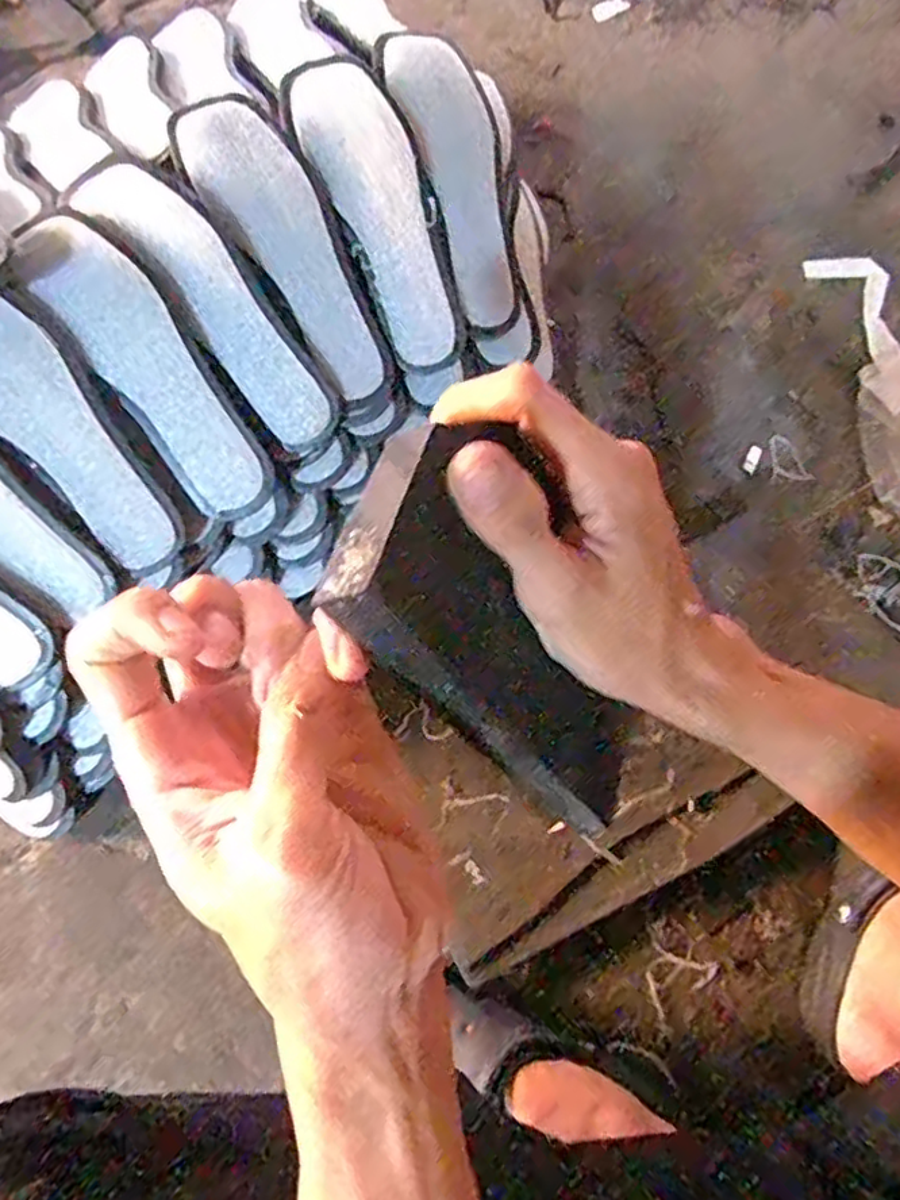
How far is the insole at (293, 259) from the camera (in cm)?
56.1
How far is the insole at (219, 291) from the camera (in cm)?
53.9
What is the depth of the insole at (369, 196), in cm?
58.0
